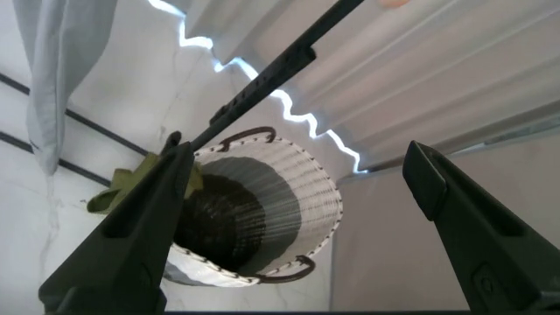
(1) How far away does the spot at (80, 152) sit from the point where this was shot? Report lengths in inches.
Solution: 32.1
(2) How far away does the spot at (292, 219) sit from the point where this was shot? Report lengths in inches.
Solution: 36.2
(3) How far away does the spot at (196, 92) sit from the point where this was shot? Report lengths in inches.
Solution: 44.7
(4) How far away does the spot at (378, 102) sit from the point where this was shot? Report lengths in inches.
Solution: 49.9
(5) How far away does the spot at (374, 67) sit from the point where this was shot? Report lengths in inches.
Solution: 45.1
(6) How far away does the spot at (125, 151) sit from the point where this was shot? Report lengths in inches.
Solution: 35.1
